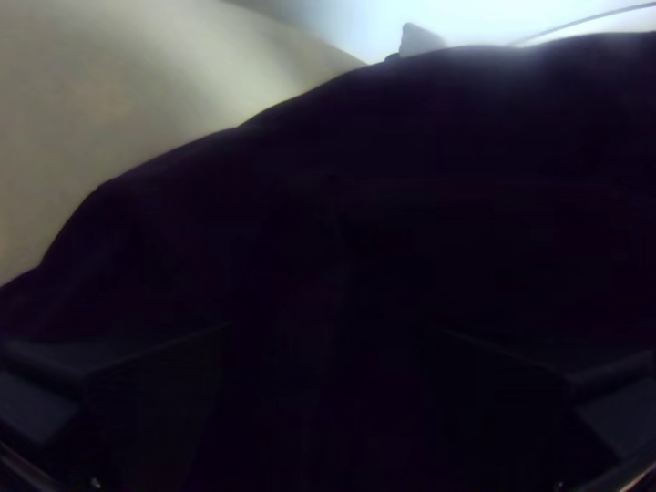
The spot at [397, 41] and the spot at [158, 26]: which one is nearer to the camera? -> The spot at [158, 26].
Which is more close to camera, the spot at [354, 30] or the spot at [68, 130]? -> The spot at [68, 130].
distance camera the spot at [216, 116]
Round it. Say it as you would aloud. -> Twenty centimetres.
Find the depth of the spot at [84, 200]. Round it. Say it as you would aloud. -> Twelve centimetres.
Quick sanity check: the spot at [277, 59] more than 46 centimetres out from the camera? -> No.
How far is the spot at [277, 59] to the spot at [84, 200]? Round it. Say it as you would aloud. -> Twenty-three centimetres.
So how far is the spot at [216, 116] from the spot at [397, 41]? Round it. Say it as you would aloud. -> Fifty-four centimetres.
